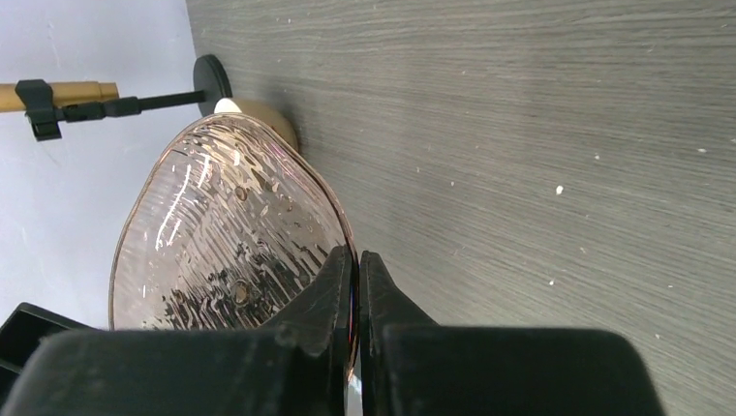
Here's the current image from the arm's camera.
Q1. Out of the point at x=339, y=8 and the point at x=408, y=48, which one is the farther away?
A1. The point at x=339, y=8

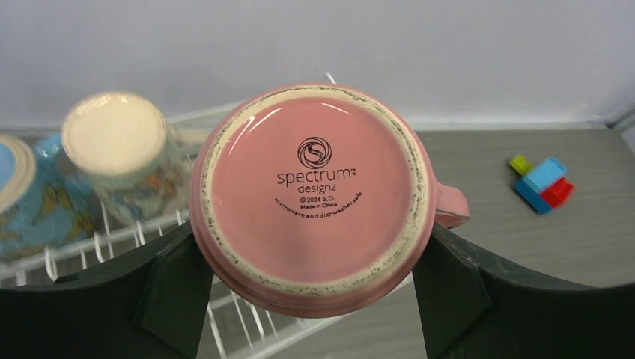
Q2. Out of the point at x=570, y=203 and the point at x=104, y=35, which one is the farther away?
A2. The point at x=570, y=203

